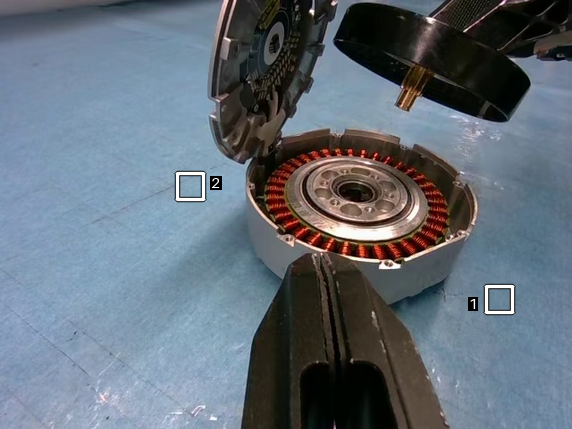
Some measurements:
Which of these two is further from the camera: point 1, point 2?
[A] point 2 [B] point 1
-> A
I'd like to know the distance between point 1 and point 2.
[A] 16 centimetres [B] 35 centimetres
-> A
